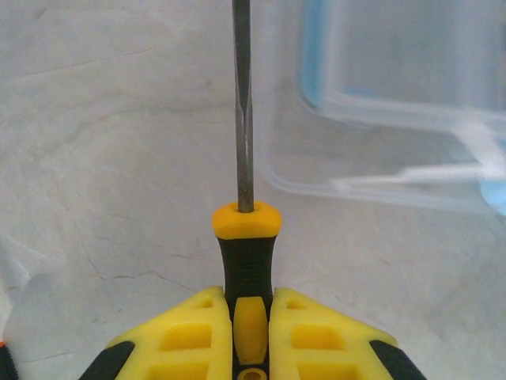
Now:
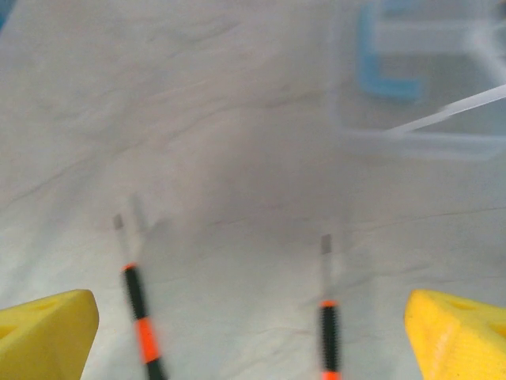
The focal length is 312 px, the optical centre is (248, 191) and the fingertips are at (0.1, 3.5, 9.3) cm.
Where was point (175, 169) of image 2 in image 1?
[54, 199]
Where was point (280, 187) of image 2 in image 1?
[198, 230]
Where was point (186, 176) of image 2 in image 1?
[70, 212]
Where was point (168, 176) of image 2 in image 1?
[44, 209]
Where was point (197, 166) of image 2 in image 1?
[86, 197]
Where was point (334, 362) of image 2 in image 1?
out of view
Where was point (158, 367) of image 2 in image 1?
out of view
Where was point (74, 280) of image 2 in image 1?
out of view
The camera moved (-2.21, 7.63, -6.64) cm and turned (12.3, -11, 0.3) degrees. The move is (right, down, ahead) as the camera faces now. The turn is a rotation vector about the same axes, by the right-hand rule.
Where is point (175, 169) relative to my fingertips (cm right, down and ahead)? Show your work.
Match in image 1: (54, 199)
Lens distortion: small
Without the rotation = (54, 199) rotated by (-12.3, 11, -0.3) degrees = (125, 264)
Parallax in y = 264 - 169 = 95 px
Pixels from centre = 264 - 191 = 73 px
Depth = (focal length * move down - pixels from centre * move ahead) / parallax = (312 * 7.63 - 73 * (-6.64)) / 95 = (2380.56 - (-484.72)) / 95 = 2865.28 / 95 = 30.2 cm
Right of the camera = (x - centre x) * depth / focal length = (175 - 248) * 30.2 / 312 = -7.1 cm
Down from the camera = (y - centre y) * depth / focal length = (169 - 191) * 30.2 / 312 = -2.1 cm
Offset = (right, down, depth) - fingertips = (-7.1, -2.1, 30.2) - (0.1, 3.5, 9.3) = (-7.2, -5.6, 20.9) cm
Is that point where the fingertips would close? no
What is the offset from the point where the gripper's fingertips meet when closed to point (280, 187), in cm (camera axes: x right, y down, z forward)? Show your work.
Match in image 1: (198, 230)
Lens distortion: small
Without the rotation = (198, 230) rotated by (-12.3, 11, -0.3) degrees = (258, 300)
Parallax in y = 300 - 187 = 113 px
Pixels from centre = 300 - 191 = 109 px
Depth = (focal length * move down - pixels from centre * move ahead) / parallax = (312 * 7.63 - 109 * (-6.64)) / 113 = (2380.56 - (-723.76)) / 113 = 3104.32 / 113 = 27.5 cm
Right of the camera = (x - centre x) * depth / focal length = (280 - 248) * 27.5 / 312 = 2.8 cm
Down from the camera = (y - centre y) * depth / focal length = (187 - 191) * 27.5 / 312 = -0.4 cm
Offset = (right, down, depth) - fingertips = (2.8, -0.4, 27.5) - (0.1, 3.5, 9.3) = (2.7, -3.9, 18.2) cm
Is that point where the fingertips would close? no
